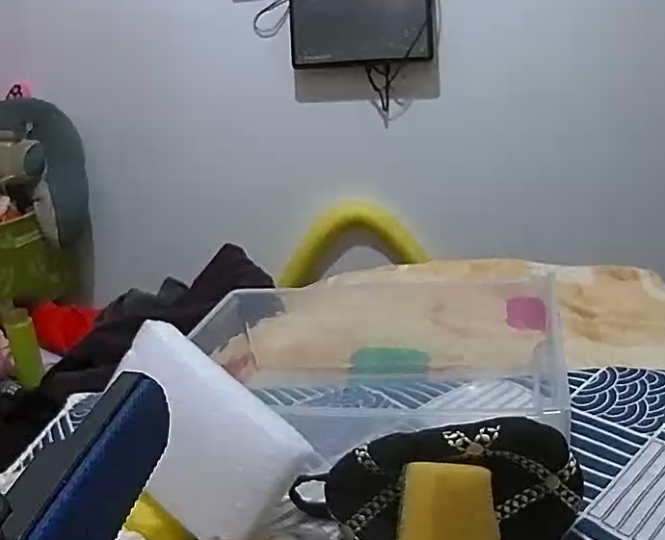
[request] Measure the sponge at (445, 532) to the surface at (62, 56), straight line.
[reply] ~1.98 meters.
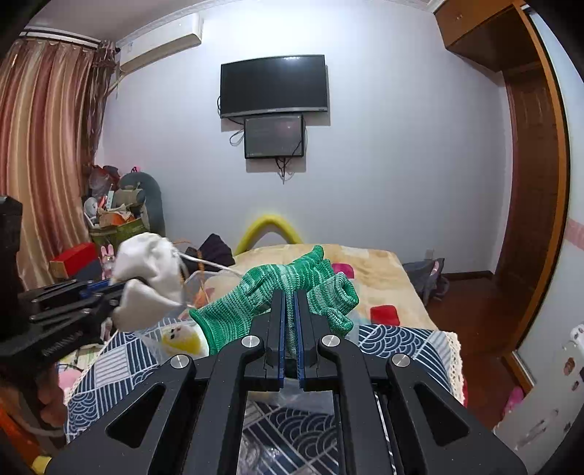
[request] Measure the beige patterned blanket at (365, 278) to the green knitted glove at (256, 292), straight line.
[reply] ~0.68 meters.
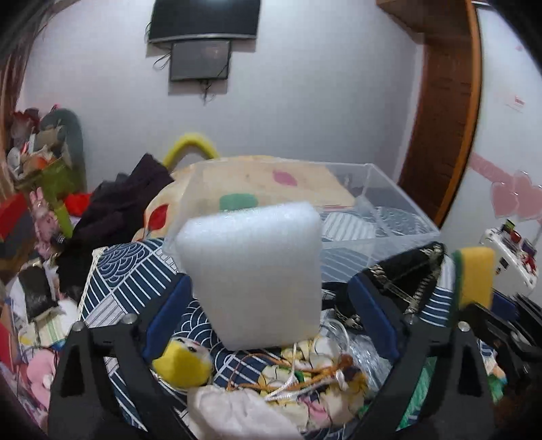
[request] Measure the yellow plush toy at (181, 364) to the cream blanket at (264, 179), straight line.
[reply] ~0.23 meters.
